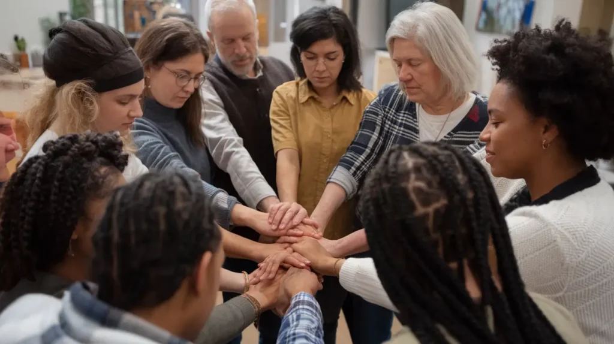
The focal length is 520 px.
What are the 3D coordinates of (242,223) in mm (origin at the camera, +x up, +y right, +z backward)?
(-181, -228, -1830)

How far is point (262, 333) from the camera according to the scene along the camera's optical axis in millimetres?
2064

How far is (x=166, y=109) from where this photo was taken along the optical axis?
179cm

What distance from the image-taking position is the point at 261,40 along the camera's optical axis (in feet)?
16.0

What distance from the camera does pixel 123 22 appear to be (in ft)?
14.9

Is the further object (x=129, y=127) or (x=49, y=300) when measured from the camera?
(x=129, y=127)

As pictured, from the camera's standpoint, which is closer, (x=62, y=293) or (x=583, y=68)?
(x=62, y=293)

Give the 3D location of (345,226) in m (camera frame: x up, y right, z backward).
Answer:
(-0.22, 0.15, -2.03)

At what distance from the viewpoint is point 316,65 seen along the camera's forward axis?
1936 mm

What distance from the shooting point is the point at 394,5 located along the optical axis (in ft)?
13.7

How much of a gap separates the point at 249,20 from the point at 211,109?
0.39 m

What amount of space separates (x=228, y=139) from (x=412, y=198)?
45.6 inches

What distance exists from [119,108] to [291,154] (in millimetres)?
677

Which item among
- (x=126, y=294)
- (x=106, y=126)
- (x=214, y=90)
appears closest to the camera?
(x=126, y=294)

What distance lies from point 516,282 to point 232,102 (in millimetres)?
1347

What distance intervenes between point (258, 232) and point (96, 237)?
43.7 inches

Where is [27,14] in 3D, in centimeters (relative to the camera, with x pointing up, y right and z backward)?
(129, -229, -423)

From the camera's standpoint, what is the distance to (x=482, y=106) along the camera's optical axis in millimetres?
1764

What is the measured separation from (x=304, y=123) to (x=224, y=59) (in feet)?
1.34

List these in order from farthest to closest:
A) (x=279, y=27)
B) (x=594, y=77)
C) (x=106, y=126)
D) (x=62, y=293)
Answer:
(x=279, y=27), (x=106, y=126), (x=594, y=77), (x=62, y=293)

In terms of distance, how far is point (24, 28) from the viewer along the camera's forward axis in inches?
166

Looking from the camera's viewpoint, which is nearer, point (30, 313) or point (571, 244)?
point (30, 313)

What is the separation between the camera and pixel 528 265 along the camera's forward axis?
1.10 meters
